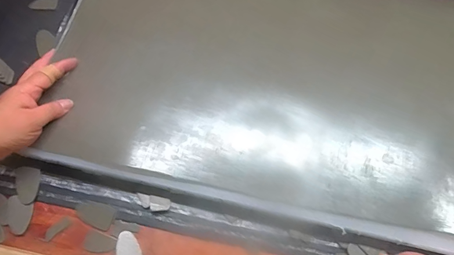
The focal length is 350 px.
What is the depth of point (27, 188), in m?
0.425
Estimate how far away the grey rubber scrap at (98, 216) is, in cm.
42.0
